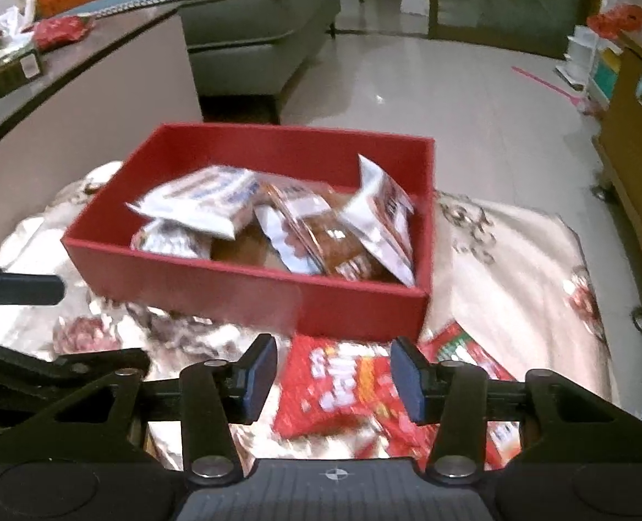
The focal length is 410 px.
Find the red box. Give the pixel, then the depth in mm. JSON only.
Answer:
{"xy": [249, 288], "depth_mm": 269}

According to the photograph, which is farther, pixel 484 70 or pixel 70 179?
pixel 484 70

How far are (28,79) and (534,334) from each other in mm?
685

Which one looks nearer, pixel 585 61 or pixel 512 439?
pixel 512 439

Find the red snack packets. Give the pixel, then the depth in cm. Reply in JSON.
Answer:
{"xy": [337, 384], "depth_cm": 26.0}

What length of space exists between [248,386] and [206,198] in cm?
26.4

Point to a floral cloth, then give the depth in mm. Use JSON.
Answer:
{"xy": [519, 252], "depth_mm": 346}

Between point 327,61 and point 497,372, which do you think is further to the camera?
point 327,61

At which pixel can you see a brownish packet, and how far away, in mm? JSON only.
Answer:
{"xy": [326, 241], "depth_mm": 302}

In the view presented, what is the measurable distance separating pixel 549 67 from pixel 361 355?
1.68 meters

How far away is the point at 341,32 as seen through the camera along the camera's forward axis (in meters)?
1.69

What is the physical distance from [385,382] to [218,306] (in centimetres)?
13.3

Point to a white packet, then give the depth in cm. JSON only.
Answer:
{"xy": [202, 200], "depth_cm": 32.7}

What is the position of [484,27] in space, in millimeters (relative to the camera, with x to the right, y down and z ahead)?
(728, -1048, 1523)

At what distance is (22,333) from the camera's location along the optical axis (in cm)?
30.5

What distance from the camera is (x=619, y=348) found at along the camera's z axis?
541 mm

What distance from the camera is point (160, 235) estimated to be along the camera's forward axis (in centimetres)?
33.7

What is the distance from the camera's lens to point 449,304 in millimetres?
313

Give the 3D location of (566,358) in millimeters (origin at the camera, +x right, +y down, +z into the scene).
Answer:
(186, 76, 267)

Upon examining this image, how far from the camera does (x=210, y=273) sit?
0.27 m

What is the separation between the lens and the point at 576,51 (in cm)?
118.7

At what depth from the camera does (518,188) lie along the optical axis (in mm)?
840
